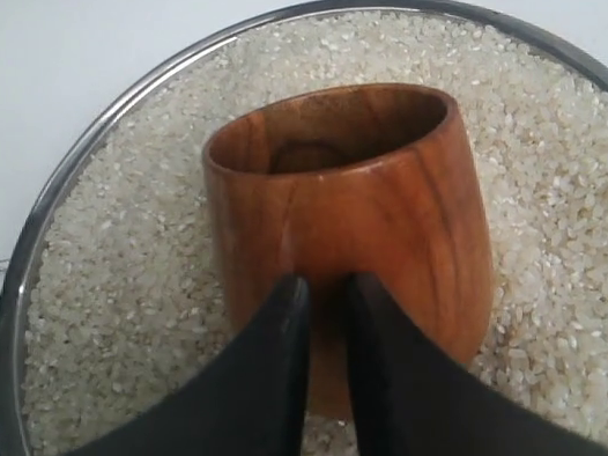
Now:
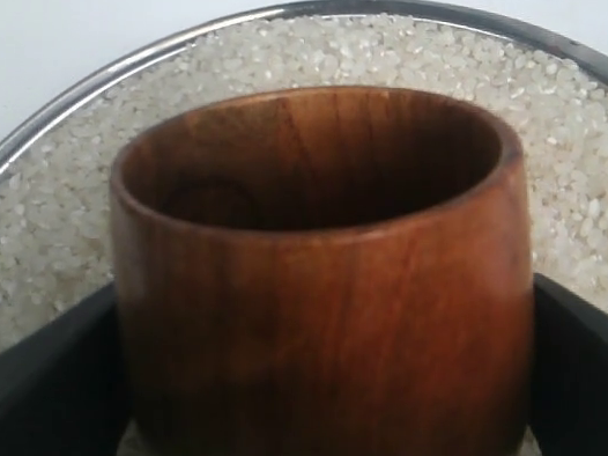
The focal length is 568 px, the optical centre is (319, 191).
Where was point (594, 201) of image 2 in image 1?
[509, 115]
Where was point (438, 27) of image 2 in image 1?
[397, 15]
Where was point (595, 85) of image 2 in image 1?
[509, 40]
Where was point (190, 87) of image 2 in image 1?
[225, 74]
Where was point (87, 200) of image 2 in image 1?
[162, 154]
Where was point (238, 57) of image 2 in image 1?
[258, 50]
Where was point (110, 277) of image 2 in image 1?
[185, 198]
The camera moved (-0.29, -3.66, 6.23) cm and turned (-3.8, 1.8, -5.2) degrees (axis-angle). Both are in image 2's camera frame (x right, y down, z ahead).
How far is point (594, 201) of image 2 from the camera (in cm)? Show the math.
Match in image 1: (509, 115)
Lens distortion: small
With the camera's turn undone = (509, 115) rotated by (3.8, -1.8, 5.2) degrees = (499, 94)
Disparity in y = 94 - 201 = -107 px
Pixels from centre = 94 - 191 = -97 px
Depth = (focal length * move down - pixels from centre * move ahead) / disparity = (568 * (-3.66) - (-97) * 6.23) / (-107) = (-2078.88 - (-604.31)) / (-107) = -1474.57 / (-107) = 13.8 cm
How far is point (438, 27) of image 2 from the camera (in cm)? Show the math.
Match in image 1: (397, 15)
Lens distortion: small
With the camera's turn undone = (397, 15) rotated by (3.8, -1.8, 5.2) degrees = (398, -19)
Disparity in y = -19 - 27 = -46 px
Pixels from centre = -19 - 191 = -210 px
Depth = (focal length * move down - pixels from centre * move ahead) / disparity = (568 * (-3.66) - (-210) * 6.23) / (-46) = (-2078.88 - (-1308.3)) / (-46) = -770.58 / (-46) = 16.8 cm
